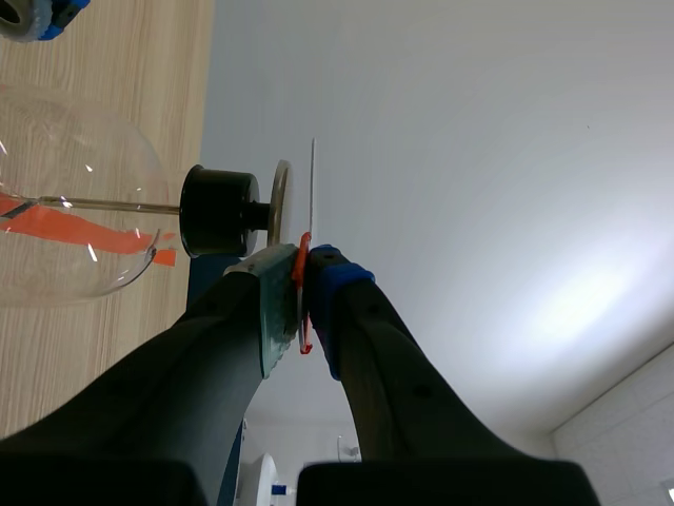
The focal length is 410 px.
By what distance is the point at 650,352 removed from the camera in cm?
187.6

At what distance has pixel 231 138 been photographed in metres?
1.078

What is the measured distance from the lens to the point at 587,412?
92.23 inches

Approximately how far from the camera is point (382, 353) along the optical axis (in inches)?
3.00

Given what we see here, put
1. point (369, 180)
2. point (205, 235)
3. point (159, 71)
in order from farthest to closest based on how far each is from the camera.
point (369, 180) → point (159, 71) → point (205, 235)

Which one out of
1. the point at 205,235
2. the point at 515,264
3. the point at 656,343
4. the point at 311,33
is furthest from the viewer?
the point at 656,343

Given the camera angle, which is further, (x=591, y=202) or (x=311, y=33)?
(x=591, y=202)

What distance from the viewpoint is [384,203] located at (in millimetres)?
1260

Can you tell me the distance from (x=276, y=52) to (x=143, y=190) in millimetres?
848

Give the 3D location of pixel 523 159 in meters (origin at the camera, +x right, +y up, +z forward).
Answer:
(0.498, 0.249, 1.132)

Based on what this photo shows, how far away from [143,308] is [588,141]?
114.3 centimetres

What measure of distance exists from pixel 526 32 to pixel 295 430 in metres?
2.586

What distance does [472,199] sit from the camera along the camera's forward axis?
1.243m

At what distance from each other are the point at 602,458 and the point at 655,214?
1608 mm

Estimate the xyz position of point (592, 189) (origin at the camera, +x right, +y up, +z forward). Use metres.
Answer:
(0.734, 0.179, 1.203)

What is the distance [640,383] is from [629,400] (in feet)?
0.417

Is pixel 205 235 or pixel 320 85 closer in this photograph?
pixel 205 235

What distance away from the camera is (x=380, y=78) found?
0.959m

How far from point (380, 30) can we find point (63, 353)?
33.59 inches

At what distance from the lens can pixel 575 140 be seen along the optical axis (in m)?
1.086

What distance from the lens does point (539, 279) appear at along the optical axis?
1518 mm

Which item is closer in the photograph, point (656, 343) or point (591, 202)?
point (591, 202)

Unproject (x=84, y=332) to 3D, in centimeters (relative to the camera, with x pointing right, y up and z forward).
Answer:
(-19.3, -6.2, 30.5)
